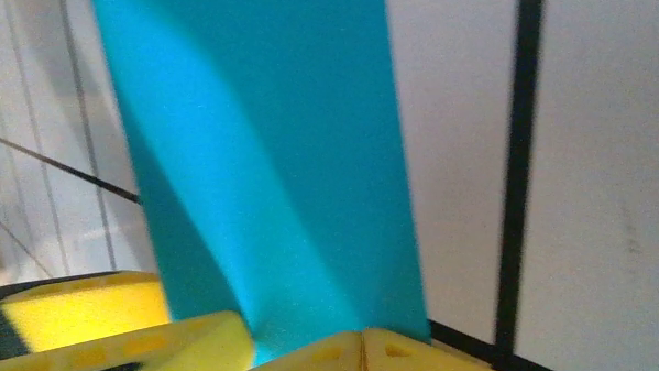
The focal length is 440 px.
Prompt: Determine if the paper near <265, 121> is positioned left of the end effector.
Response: yes

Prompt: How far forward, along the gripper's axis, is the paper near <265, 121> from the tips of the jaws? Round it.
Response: 3 cm

